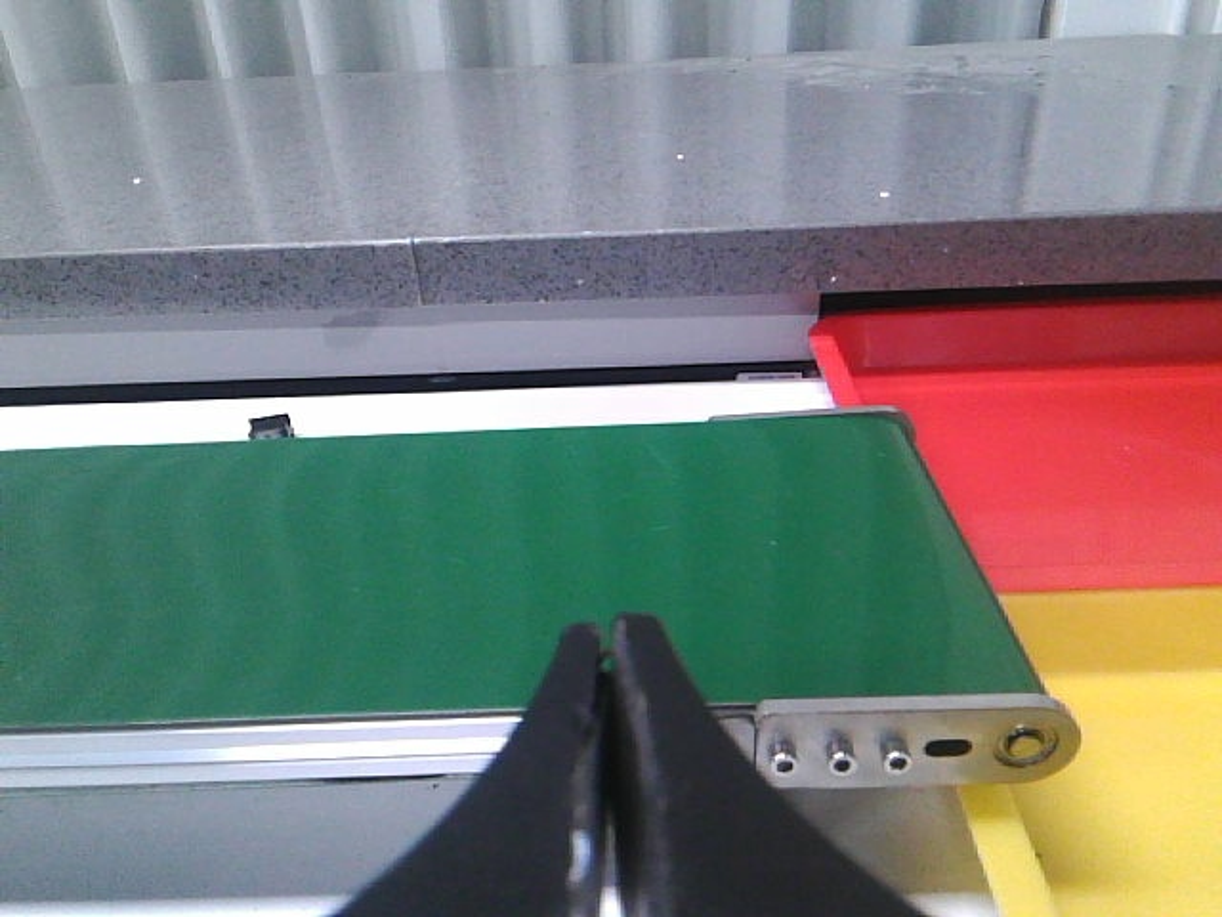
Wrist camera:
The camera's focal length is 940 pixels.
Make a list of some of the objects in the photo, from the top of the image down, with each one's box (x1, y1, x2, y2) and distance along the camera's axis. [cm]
1. red tray: [811, 294, 1222, 590]; 46.6 cm
2. green metal-framed panel: [0, 413, 1043, 730]; 29.3 cm
3. small black clip: [248, 415, 294, 439]; 50.6 cm
4. yellow tray: [960, 586, 1222, 917]; 27.7 cm

